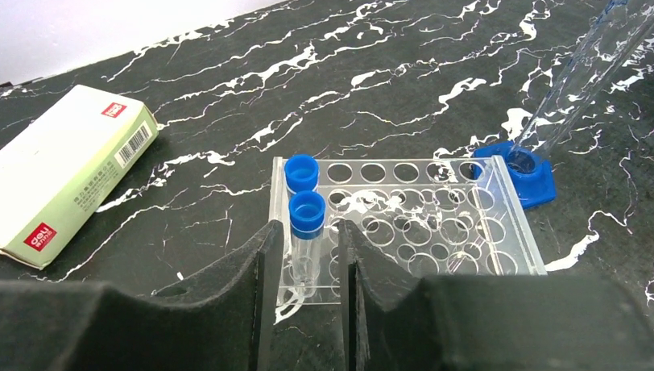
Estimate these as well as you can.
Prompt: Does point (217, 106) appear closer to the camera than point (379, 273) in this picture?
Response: no

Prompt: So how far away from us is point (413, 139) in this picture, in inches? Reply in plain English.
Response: 10.1 inches from the camera.

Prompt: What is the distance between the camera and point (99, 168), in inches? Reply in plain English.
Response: Looks like 8.2 inches.

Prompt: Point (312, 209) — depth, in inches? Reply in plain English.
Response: Close to 4.9 inches.

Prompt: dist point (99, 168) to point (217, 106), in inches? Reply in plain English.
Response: roughly 3.9 inches

